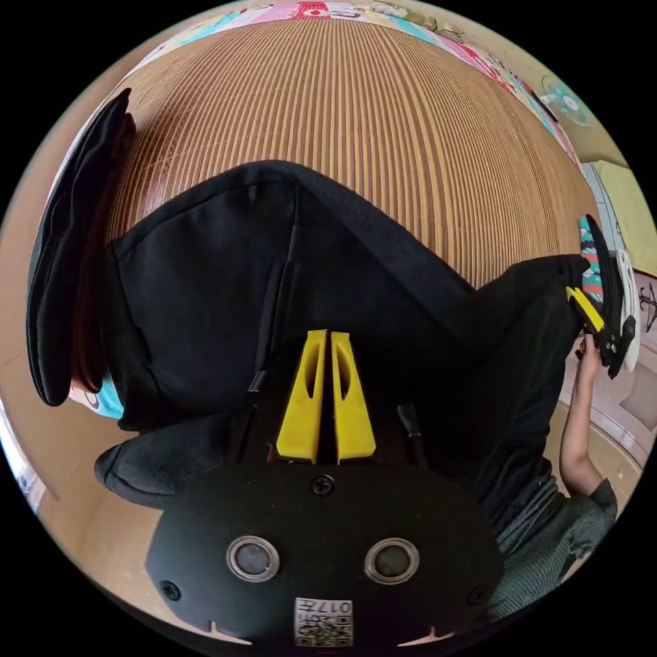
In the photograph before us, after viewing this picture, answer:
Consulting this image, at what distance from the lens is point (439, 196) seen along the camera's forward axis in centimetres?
16.3

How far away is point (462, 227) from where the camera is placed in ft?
0.560

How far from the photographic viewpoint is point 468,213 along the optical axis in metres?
0.171

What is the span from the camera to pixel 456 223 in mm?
171

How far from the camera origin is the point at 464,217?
172mm

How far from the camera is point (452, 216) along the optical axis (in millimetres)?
170

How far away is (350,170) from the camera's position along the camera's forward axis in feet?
0.477
